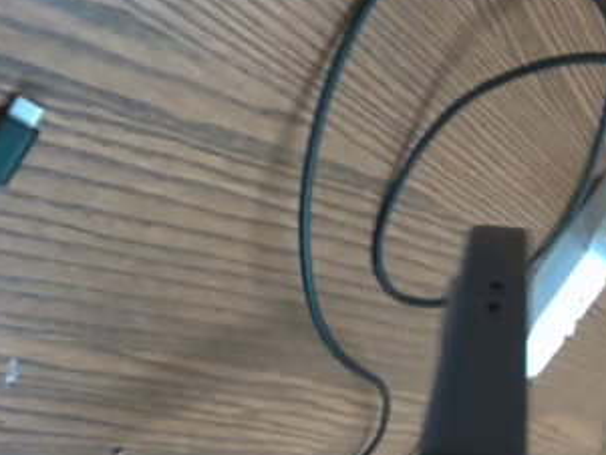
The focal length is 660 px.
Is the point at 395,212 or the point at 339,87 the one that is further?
the point at 395,212

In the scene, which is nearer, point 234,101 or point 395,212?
point 234,101

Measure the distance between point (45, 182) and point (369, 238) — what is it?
0.154 m

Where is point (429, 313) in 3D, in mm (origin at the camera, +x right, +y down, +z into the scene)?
(78, 52, 394)

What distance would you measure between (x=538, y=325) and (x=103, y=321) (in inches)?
11.46

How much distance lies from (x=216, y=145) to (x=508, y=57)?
15.3cm

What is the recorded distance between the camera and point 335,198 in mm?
302

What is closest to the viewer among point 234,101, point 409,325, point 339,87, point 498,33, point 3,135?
point 3,135

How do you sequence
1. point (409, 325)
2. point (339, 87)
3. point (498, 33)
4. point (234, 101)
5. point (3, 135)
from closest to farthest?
1. point (3, 135)
2. point (234, 101)
3. point (339, 87)
4. point (498, 33)
5. point (409, 325)

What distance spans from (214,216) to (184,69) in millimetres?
62

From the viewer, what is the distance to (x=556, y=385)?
571 mm

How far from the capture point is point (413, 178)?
1.063 feet

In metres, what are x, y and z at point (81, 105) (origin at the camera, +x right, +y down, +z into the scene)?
(-0.069, -0.038, 0.224)

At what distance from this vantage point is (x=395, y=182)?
31.2cm

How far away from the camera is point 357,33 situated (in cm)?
25.7

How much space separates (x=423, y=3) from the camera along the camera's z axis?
27.1 centimetres

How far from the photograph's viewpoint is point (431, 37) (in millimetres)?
283

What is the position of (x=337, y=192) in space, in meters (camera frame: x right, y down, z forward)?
(0.017, -0.016, 0.301)

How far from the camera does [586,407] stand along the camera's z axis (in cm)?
65.4

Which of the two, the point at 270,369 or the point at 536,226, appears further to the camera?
the point at 536,226

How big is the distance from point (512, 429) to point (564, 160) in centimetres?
34.6

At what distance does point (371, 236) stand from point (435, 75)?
0.085 meters

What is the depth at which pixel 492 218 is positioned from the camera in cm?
37.5
